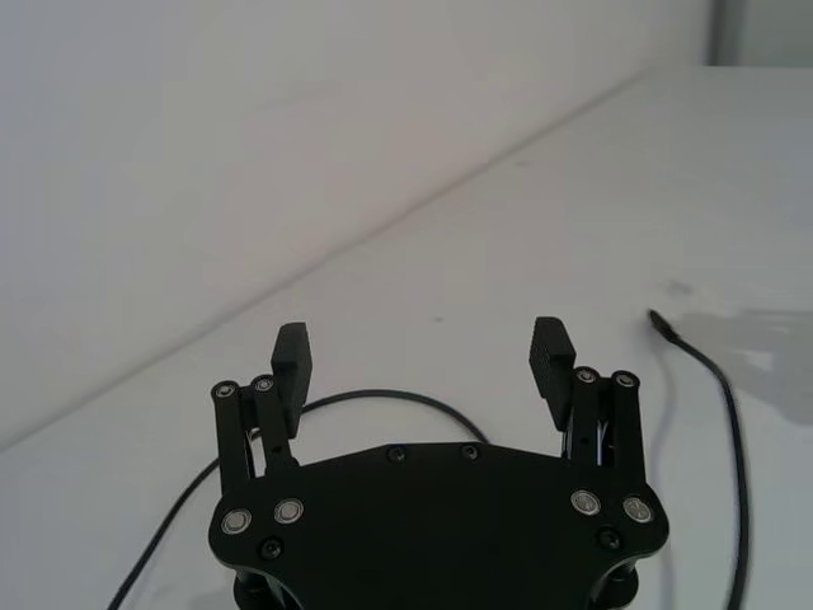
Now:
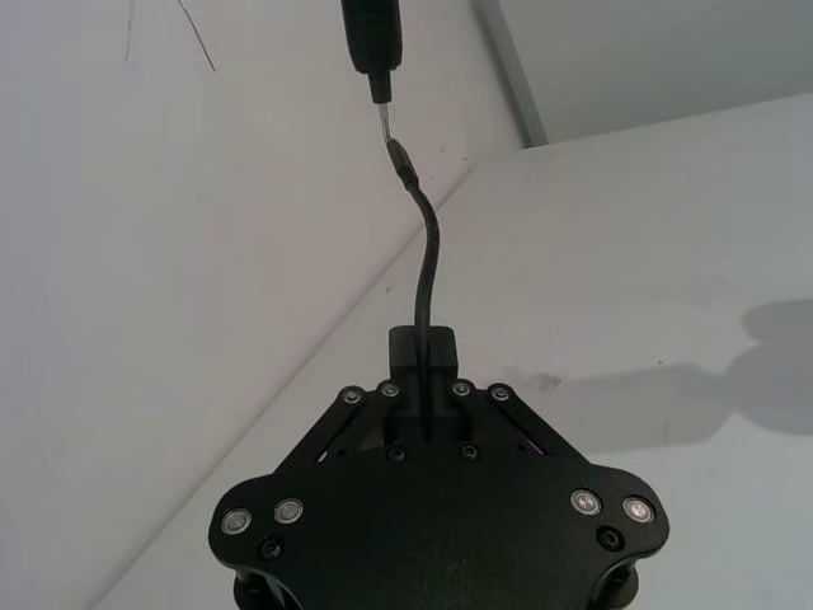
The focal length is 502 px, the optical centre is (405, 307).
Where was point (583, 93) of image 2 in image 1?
out of view
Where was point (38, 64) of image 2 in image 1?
out of view
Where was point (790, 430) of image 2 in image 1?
out of view
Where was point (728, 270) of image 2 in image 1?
out of view
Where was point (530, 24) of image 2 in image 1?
out of view
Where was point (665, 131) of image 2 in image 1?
out of view
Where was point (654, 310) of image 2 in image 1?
out of view
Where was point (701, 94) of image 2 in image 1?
out of view
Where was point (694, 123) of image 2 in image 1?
out of view
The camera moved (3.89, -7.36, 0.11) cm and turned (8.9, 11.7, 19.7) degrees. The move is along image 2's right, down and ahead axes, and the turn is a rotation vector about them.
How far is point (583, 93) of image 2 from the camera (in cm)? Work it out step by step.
Match in image 1: out of view, so can't triangulate
Estimated depth ≈ 84.9 cm
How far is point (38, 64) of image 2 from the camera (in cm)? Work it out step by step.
Match in image 1: out of view, so can't triangulate
Estimated depth ≈ 36.3 cm
